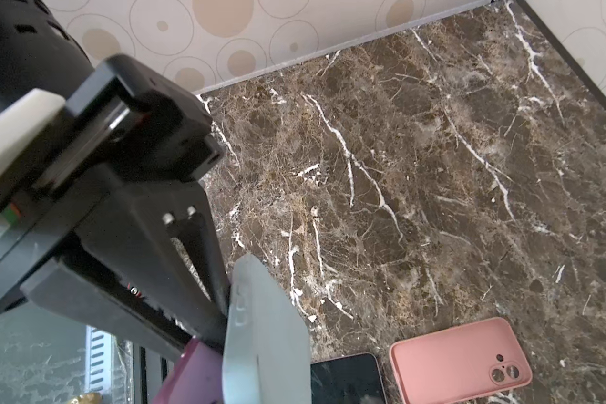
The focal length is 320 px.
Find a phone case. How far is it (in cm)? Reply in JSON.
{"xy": [462, 362], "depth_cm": 38.5}
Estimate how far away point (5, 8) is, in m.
0.114
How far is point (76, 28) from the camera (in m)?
0.528
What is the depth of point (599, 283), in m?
0.402
